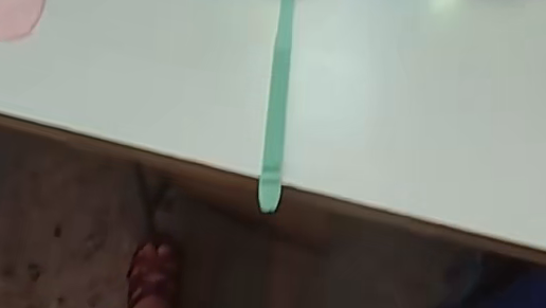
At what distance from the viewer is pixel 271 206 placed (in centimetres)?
34.0

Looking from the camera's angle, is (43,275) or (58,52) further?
(43,275)

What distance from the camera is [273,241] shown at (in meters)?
1.061

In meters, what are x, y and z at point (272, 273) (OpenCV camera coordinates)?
(-0.001, 0.207, 1.054)

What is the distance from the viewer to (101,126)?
0.533 metres

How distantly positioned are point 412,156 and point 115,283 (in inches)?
30.70

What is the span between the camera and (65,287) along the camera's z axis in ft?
3.719

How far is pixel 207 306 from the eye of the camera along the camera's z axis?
3.398 ft

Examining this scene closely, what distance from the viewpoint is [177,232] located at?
1073mm

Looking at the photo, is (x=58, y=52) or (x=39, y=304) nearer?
(x=58, y=52)

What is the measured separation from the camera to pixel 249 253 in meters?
1.058

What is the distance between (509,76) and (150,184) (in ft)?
2.133

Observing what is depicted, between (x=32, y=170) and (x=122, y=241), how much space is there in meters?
0.300

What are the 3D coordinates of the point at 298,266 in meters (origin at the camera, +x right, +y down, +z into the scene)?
(0.045, 0.195, 1.058)

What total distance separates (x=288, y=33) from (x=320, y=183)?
0.441 feet

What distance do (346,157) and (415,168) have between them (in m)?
0.062

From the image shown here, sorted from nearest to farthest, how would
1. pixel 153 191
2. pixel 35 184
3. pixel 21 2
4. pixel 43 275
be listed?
pixel 21 2 → pixel 153 191 → pixel 43 275 → pixel 35 184

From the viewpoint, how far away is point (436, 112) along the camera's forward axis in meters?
0.503

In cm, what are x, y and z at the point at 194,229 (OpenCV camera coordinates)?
(-13.8, 13.2, 107.0)

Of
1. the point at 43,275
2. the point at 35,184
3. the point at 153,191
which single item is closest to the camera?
the point at 153,191

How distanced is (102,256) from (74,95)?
69.8cm

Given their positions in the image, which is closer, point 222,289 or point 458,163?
point 458,163

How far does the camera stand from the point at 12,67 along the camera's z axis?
748 millimetres
